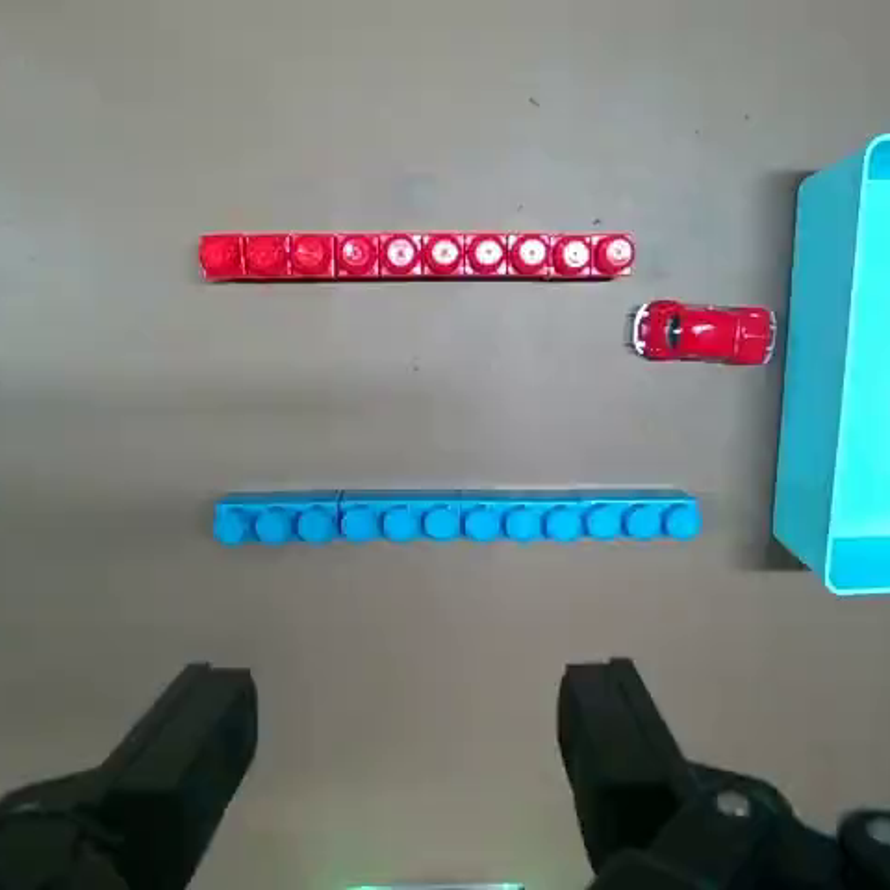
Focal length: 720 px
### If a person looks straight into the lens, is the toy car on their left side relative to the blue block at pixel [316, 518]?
yes

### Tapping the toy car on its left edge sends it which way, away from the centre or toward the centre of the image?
away from the centre

